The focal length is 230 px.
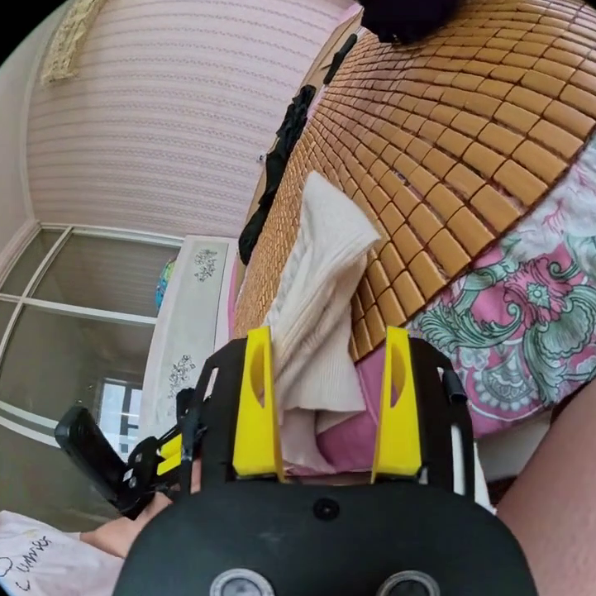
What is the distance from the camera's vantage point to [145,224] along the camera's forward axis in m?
2.23

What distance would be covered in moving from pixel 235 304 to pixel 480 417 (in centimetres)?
176.4

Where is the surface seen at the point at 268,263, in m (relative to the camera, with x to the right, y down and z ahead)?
(-0.110, -0.127, 0.848)

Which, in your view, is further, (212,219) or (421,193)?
(212,219)

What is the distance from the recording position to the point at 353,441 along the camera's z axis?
229 millimetres

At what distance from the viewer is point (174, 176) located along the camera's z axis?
1917mm

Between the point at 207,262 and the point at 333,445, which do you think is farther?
the point at 207,262

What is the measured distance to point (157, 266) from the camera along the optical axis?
2.35 meters

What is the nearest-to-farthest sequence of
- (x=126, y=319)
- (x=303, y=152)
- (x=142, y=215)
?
1. (x=303, y=152)
2. (x=126, y=319)
3. (x=142, y=215)

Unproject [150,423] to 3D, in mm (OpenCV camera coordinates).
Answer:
(-959, 747, 1180)

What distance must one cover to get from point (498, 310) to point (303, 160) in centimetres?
73.6

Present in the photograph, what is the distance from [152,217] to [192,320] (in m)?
1.35

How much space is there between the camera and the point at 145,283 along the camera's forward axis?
2224mm

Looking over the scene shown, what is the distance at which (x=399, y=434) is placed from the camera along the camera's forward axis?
59 mm

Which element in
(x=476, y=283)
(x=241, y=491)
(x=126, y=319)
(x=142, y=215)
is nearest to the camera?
(x=241, y=491)

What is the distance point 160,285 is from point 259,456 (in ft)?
8.15

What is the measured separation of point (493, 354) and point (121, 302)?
107.31 inches

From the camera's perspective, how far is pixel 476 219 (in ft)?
0.46

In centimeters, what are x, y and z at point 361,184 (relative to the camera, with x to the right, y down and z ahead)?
(8.8, -16.7, 31.1)

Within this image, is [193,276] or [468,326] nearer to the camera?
[468,326]

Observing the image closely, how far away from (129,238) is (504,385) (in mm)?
3013

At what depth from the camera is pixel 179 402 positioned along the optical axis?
2.991ft

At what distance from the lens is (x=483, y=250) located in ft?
0.44
